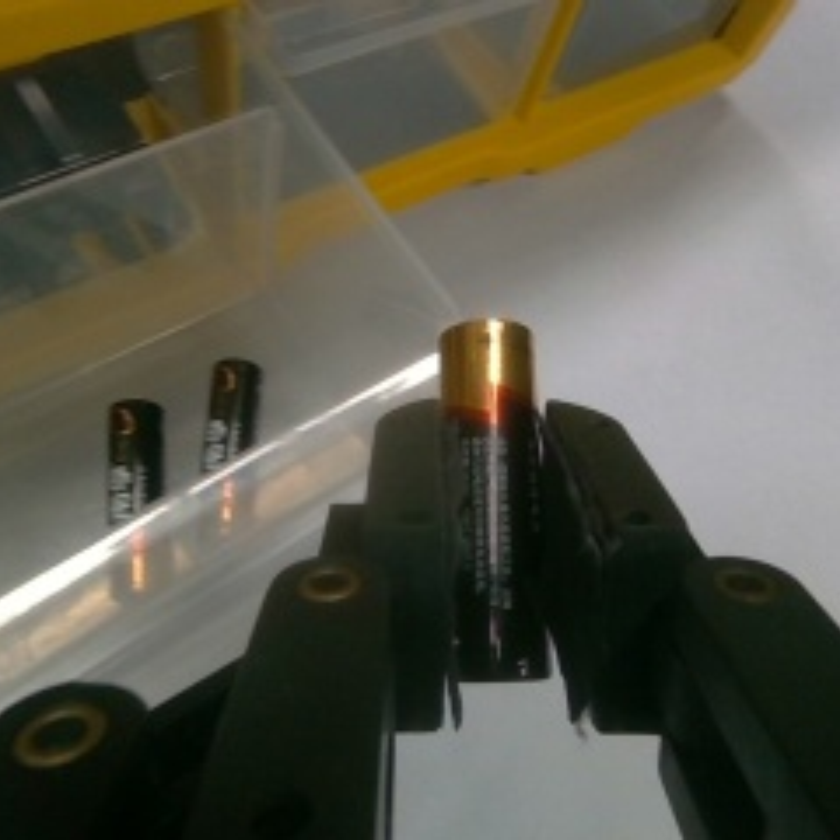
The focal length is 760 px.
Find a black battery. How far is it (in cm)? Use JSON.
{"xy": [488, 509], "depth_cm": 9.2}
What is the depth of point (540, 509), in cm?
9.4
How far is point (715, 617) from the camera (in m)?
0.065
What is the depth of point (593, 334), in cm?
28.4
